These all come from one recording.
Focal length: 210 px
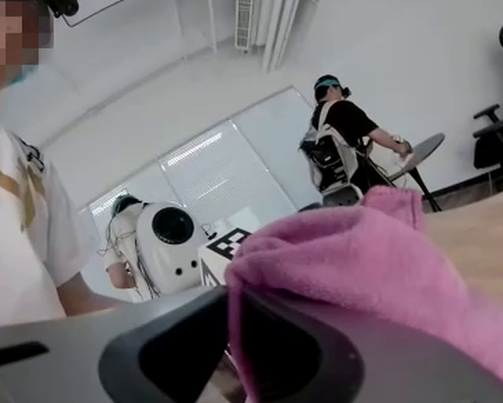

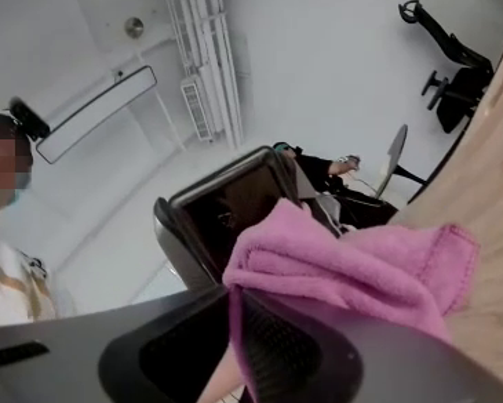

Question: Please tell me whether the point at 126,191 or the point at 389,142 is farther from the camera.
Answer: the point at 126,191

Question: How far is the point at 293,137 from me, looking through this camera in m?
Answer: 2.83 metres

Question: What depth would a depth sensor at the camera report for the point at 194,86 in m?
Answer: 2.12 metres

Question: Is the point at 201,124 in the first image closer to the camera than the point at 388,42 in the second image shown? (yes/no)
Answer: no

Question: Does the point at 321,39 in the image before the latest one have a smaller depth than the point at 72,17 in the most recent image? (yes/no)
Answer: no

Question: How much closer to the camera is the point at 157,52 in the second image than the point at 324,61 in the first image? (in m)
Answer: 0.29 metres

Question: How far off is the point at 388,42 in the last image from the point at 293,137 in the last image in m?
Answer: 1.68 metres

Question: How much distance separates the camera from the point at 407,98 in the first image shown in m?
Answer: 1.66 metres

